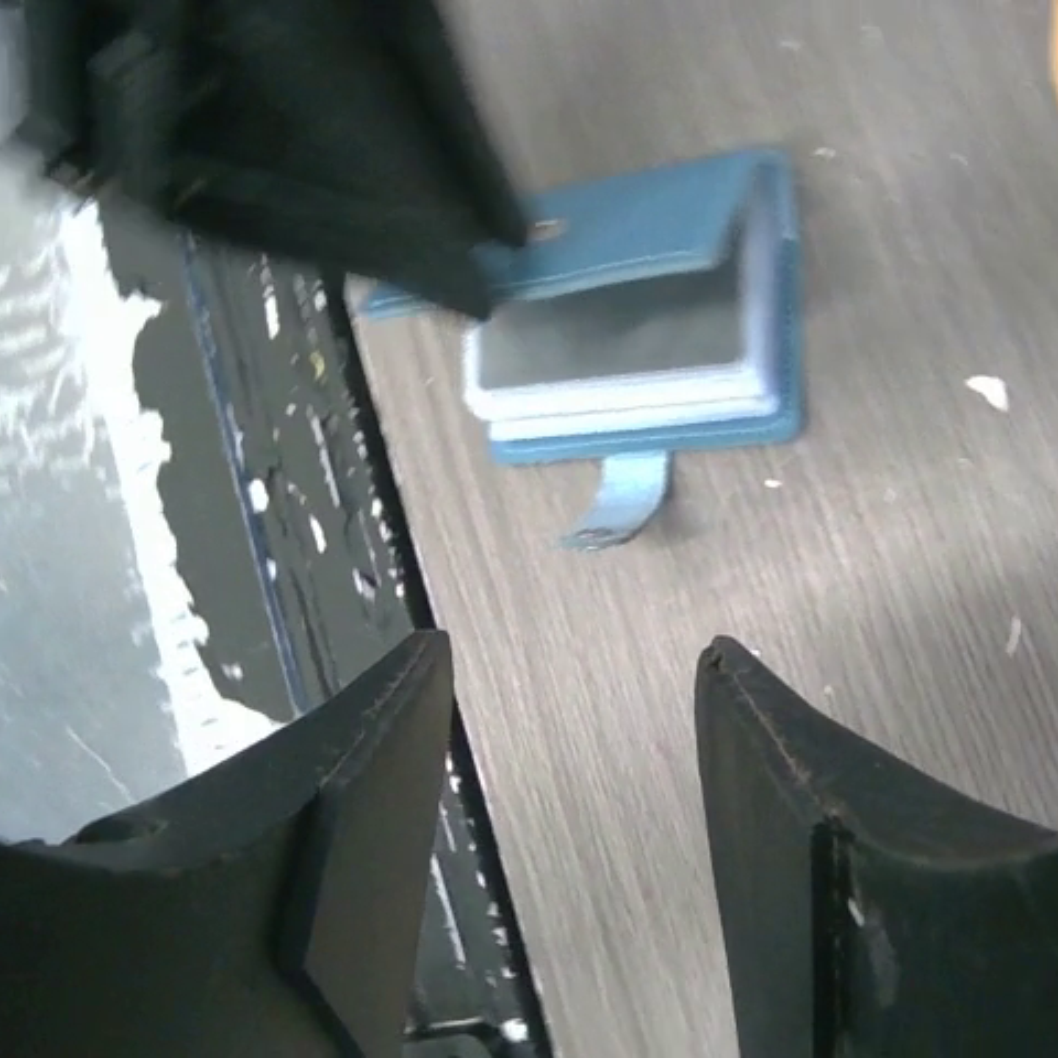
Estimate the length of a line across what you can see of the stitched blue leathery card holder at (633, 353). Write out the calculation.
Physical size ≈ 10.2 cm
Opposite edges: (466, 388), (799, 324)
Size in pixels = √((799 - 466)² + (388 - 324)²) = 339 px
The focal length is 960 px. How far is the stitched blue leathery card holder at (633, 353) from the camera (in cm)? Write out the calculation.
Depth = focal length · physical size / size in pixels = 960 · 10.2 / 339 = 28.9 cm
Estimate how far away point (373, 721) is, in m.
0.105
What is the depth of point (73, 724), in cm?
41.5
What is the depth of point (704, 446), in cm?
28.4
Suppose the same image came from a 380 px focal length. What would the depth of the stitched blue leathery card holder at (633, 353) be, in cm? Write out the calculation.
Depth = focal length · physical size / size in pixels = 380 · 10.2 / 339 = 11.4 cm
